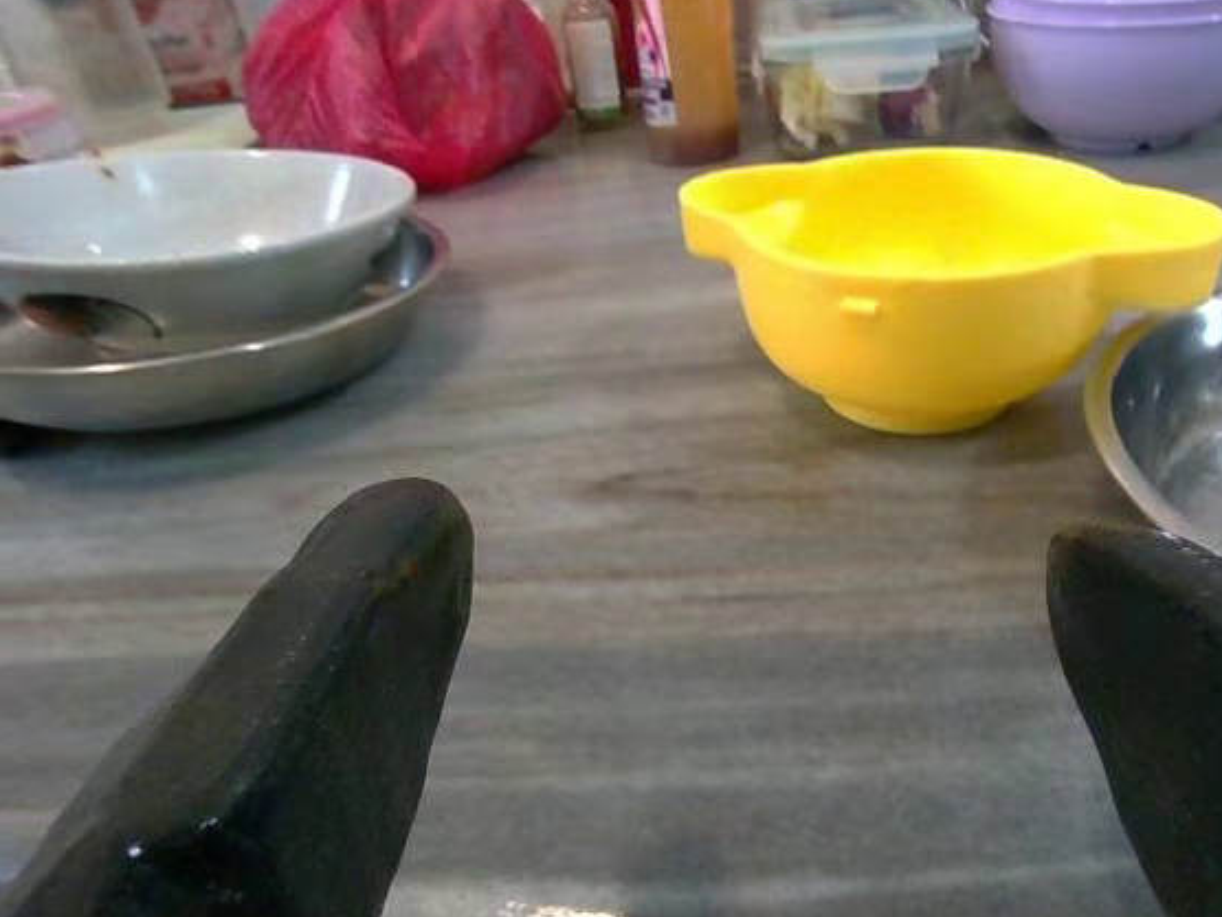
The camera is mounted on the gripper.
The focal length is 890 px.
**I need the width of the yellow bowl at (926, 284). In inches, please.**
4.4 in

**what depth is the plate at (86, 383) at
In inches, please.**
9.3 in

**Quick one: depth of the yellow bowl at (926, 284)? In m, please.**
0.196 m

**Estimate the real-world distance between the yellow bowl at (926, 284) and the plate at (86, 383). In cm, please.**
21.9 cm

